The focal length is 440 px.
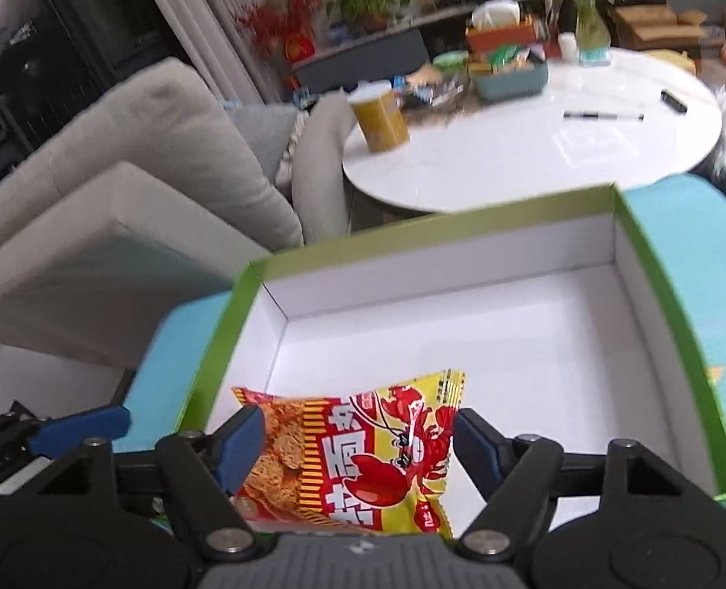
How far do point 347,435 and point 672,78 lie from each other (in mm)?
913

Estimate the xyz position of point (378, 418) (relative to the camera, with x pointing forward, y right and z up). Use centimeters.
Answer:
(21.5, 0.8, -6.3)

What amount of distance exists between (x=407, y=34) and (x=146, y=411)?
2.078 m

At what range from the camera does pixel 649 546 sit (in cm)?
4.4

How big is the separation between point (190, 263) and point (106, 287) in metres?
0.114

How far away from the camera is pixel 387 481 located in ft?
0.648

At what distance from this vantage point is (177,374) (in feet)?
1.246

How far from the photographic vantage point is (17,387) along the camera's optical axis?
0.834 metres

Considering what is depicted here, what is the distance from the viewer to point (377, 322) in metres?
0.328

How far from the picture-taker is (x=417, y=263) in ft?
1.010

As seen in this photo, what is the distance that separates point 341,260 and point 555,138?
488 millimetres

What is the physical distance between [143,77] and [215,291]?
270mm

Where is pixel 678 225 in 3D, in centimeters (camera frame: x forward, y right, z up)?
(27.7, 25.0, 5.7)

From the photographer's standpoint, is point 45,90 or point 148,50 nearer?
point 45,90

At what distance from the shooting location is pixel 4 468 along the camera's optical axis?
0.133 metres

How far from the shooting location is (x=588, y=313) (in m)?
0.260

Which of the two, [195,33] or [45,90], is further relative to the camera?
[195,33]

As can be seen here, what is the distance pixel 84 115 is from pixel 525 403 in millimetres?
543

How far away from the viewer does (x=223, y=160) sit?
0.480m

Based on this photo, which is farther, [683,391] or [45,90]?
[45,90]

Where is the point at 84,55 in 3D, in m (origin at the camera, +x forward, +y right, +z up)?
(1.294, -1.105, 0.973)

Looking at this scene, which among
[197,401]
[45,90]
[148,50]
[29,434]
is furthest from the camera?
[148,50]

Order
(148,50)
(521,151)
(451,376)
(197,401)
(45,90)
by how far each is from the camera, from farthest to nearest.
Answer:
(148,50), (45,90), (521,151), (197,401), (451,376)
